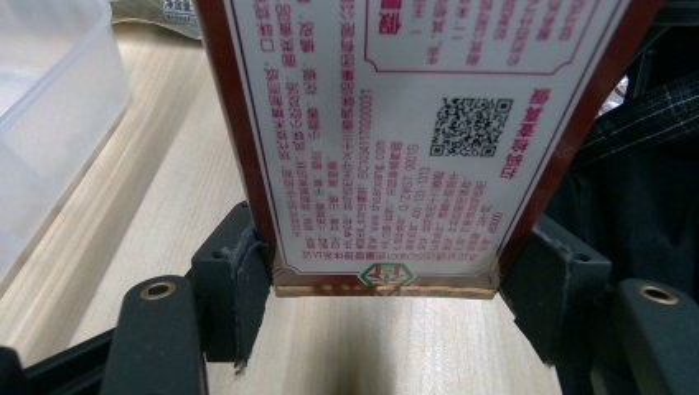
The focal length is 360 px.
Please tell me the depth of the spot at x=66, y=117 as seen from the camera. 144 mm
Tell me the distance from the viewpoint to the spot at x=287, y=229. 76 mm
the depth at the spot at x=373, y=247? 79 mm
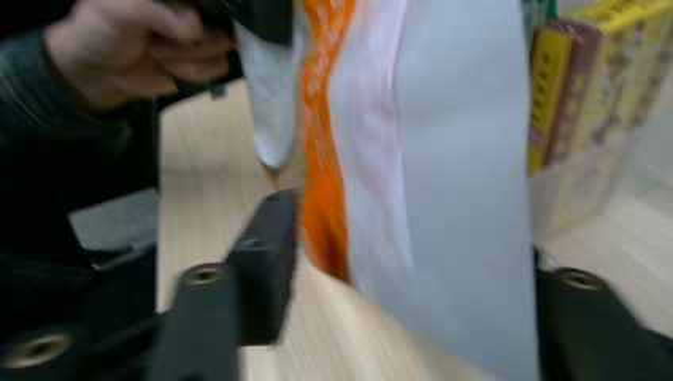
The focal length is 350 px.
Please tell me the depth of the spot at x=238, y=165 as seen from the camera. 347 mm
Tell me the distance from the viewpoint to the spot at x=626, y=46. 141 mm
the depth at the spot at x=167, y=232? 295 mm
